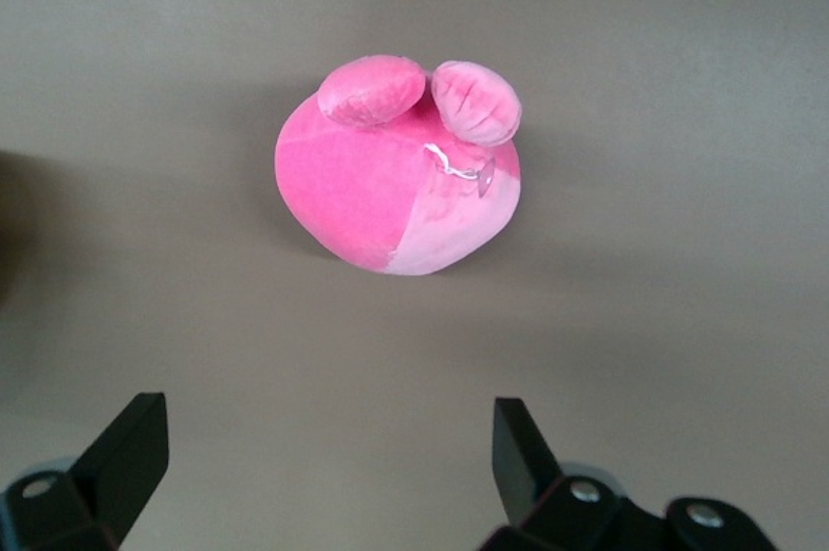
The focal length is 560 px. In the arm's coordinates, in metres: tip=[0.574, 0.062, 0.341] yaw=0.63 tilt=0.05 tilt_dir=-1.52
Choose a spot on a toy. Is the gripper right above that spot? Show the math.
Toy: pixel (395, 162)
Where the gripper would land: (362, 246)
Error right in the picture ≈ 0.022 m
Error up in the picture ≈ 0.059 m
Picture right, in the arm's axes = (cos(yaw), sin(yaw)) = (cos(0.63), sin(0.63)) = (0.808, 0.589)
Picture up, in the arm's axes = (-sin(yaw), cos(yaw)) = (-0.589, 0.808)
Move = error right × picture right + error up × picture up = 0.022 × (0.808, 0.589) + 0.059 × (-0.589, 0.808) = (-0.017, 0.061) m
Target = tip + move = (0.574, 0.062) + (-0.017, 0.061) = (0.557, 0.123) m
Length of the move = √((-0.017)² + 0.061²) = 0.063 m
Lined up (within 0.02 m)? 0.063 ≥ 0.02, so no
